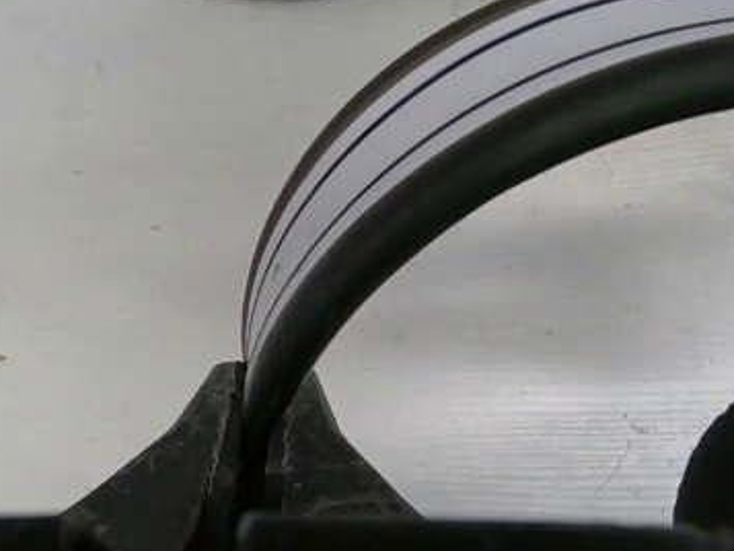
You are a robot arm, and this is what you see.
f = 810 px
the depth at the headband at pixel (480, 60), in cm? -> about 10.7 centimeters
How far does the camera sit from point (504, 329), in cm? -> about 36.9 centimeters
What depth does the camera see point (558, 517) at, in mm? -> about 371 millimeters
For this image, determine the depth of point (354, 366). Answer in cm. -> about 37.6 centimeters
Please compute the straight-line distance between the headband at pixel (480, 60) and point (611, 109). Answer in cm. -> about 2.3 centimeters
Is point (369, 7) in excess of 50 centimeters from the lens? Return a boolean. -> false
